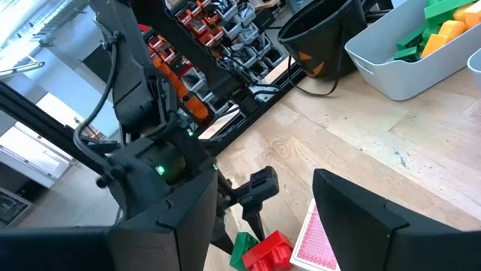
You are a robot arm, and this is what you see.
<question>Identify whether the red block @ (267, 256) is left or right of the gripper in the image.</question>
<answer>right</answer>
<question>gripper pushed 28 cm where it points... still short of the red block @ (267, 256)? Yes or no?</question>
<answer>no</answer>
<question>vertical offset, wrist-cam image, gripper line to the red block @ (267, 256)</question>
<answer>down 20.0 cm</answer>
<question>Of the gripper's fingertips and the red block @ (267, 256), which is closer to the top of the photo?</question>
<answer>the gripper's fingertips</answer>
